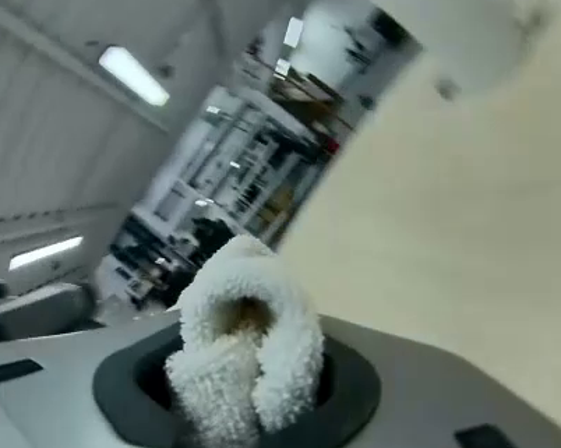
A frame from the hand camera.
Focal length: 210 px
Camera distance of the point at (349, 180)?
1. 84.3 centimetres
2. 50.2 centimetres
2. 50.2 centimetres
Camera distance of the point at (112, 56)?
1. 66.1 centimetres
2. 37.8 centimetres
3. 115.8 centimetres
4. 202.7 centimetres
3. 115.8 centimetres
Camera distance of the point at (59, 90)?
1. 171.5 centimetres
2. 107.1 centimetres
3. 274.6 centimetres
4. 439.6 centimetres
2. 107.1 centimetres
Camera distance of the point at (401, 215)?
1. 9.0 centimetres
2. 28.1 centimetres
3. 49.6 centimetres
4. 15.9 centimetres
2. 28.1 centimetres
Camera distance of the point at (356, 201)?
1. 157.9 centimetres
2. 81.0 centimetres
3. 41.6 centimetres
3. 41.6 centimetres
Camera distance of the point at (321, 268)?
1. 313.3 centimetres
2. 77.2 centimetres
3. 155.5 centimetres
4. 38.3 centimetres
4. 38.3 centimetres
